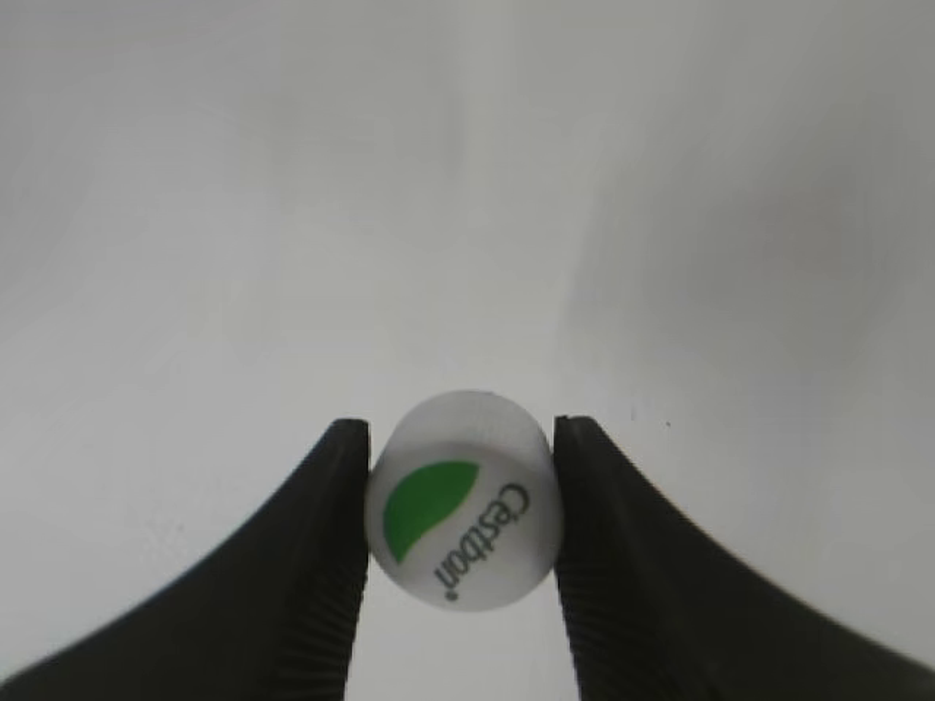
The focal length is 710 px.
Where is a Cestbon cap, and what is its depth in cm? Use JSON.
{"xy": [462, 510], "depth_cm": 10.6}
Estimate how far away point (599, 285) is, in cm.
15.6
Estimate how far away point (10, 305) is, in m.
0.167
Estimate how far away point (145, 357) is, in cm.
16.6
